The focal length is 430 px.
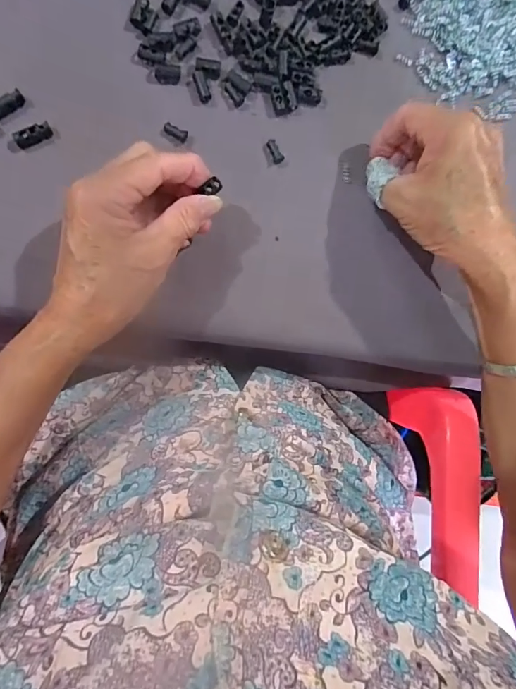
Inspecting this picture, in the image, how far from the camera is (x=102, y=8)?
30.0 centimetres

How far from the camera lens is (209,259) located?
0.30 metres

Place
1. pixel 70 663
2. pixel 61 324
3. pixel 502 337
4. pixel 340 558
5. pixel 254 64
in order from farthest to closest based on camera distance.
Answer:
pixel 254 64 > pixel 502 337 > pixel 61 324 > pixel 340 558 > pixel 70 663

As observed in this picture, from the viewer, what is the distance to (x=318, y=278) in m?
0.32

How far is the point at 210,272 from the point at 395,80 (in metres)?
0.21

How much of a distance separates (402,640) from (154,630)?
0.11 metres

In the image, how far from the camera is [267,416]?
1.056 feet

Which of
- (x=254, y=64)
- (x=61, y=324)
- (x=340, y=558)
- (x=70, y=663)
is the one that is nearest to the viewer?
(x=70, y=663)

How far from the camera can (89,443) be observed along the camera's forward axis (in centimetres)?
32.4

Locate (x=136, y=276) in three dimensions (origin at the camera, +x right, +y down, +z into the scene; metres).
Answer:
(-0.070, -0.039, 0.246)

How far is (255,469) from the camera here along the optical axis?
0.755 ft

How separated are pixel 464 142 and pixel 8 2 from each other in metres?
0.31

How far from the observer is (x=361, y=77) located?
1.081ft

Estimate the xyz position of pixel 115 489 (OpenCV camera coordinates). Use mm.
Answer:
(-94, 95, 281)

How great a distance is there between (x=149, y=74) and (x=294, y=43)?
0.11 metres

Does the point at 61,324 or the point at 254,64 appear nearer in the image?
the point at 61,324

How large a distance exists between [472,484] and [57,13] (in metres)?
0.47

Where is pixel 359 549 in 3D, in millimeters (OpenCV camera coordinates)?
(49, 99, 207)

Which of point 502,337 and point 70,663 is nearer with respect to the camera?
point 70,663

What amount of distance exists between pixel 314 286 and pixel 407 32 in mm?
212

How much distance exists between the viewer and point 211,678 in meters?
0.16

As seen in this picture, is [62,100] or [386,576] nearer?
[386,576]

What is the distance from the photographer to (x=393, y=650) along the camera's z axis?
7.25 inches
